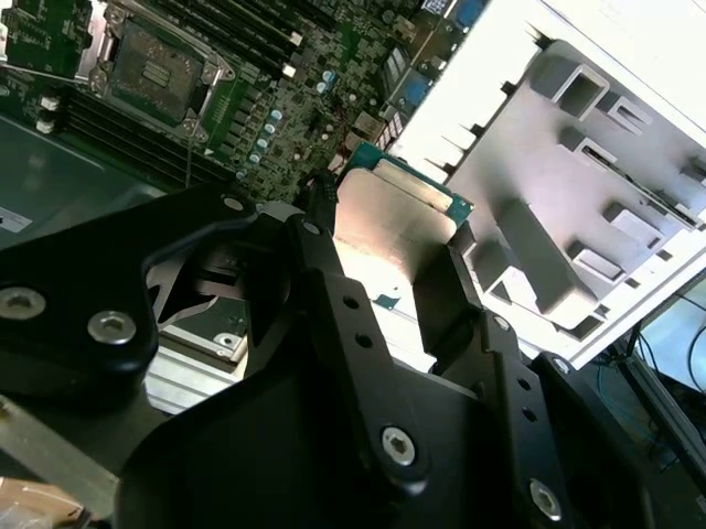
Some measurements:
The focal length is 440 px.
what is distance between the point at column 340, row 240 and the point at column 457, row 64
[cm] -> roughly 9 cm
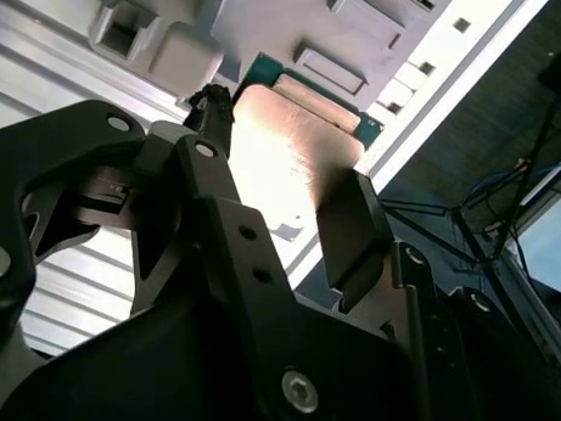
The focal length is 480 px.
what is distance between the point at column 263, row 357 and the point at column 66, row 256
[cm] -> roughly 47 cm
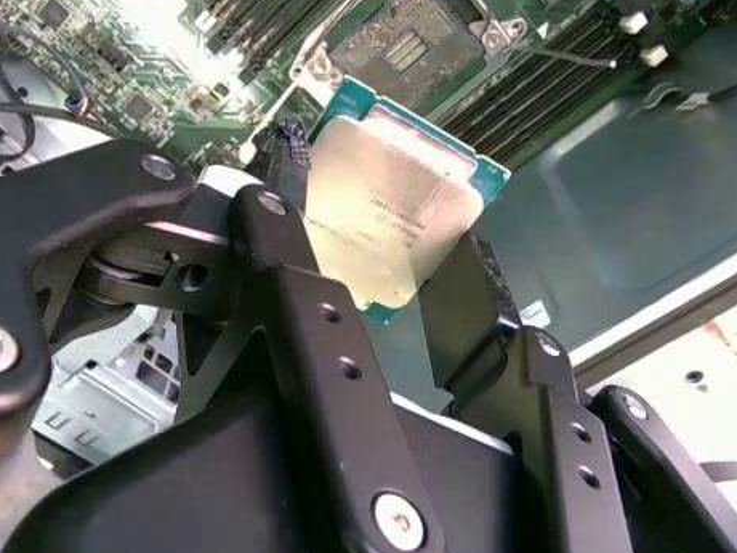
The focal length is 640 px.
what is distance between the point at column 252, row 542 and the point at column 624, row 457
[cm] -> roughly 8 cm
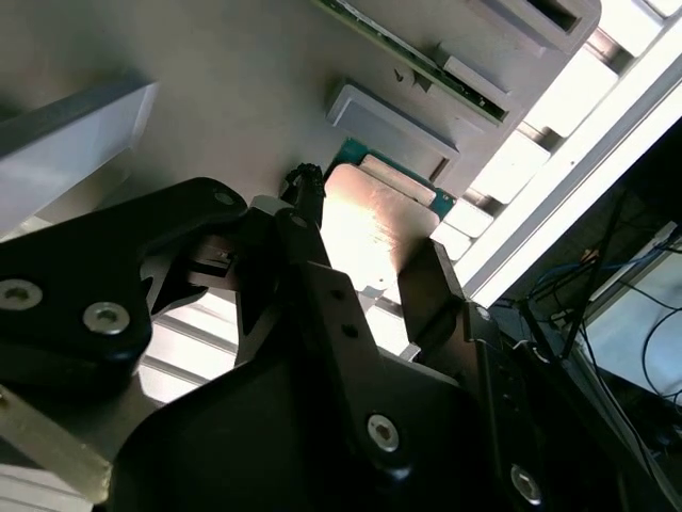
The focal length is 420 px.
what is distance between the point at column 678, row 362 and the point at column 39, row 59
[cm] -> roughly 163 cm
